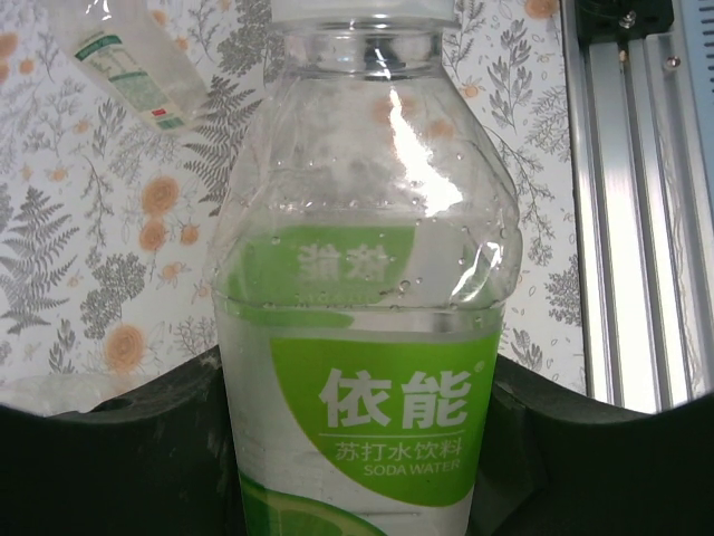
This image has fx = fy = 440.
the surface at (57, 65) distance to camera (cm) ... 50.2
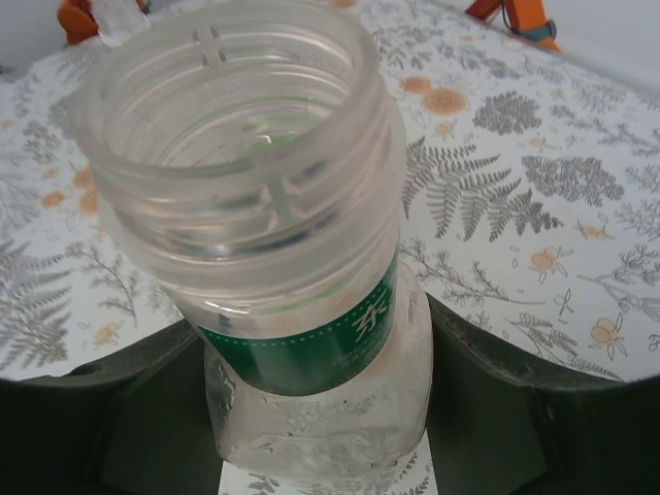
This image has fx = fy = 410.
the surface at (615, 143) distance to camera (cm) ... 32.9
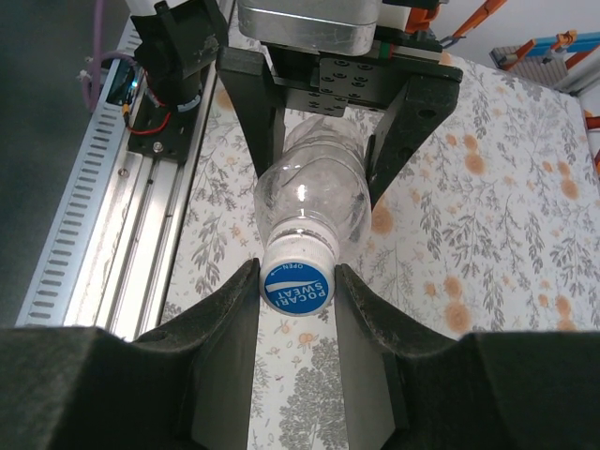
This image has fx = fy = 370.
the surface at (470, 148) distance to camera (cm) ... 61.8
